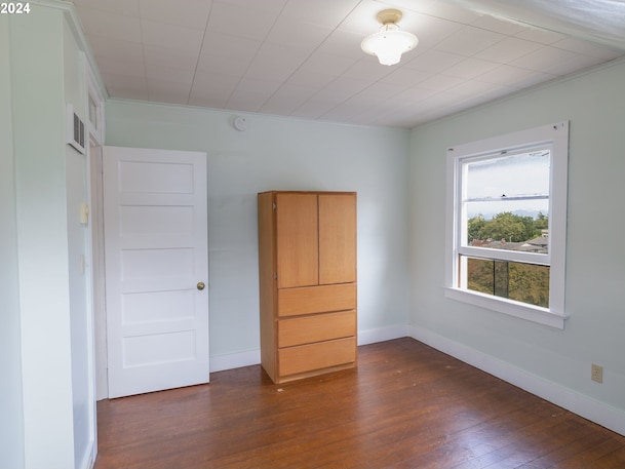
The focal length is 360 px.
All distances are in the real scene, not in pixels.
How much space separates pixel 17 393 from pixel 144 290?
1.45 meters

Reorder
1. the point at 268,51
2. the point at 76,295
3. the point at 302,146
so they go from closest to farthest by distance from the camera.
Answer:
the point at 76,295, the point at 268,51, the point at 302,146

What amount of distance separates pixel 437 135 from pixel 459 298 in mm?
1794

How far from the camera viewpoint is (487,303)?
3418mm

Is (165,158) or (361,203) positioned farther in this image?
(361,203)

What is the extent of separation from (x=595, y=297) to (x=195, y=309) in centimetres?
320

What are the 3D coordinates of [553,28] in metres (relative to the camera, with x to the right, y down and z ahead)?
(0.99, -0.85, 1.48)

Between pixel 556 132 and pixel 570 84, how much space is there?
353 millimetres

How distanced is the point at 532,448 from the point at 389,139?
10.8 ft

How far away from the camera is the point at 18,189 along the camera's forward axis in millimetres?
1631

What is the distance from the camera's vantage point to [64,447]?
5.66ft

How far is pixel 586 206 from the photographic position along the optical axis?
2.64m

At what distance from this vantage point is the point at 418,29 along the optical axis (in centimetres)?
198

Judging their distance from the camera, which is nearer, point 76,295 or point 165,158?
point 76,295

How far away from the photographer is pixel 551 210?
2874 mm

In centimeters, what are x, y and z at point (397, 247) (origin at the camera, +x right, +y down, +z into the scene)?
(106, 17, 446)

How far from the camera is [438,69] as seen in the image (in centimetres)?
255

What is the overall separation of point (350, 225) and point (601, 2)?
249 cm

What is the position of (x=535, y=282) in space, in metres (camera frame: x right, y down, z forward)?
(1.91, 0.41, 3.07)

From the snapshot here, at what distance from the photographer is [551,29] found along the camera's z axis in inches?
58.7

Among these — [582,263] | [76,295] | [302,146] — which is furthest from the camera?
[302,146]

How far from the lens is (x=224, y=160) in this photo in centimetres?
354

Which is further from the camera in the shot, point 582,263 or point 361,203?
point 361,203
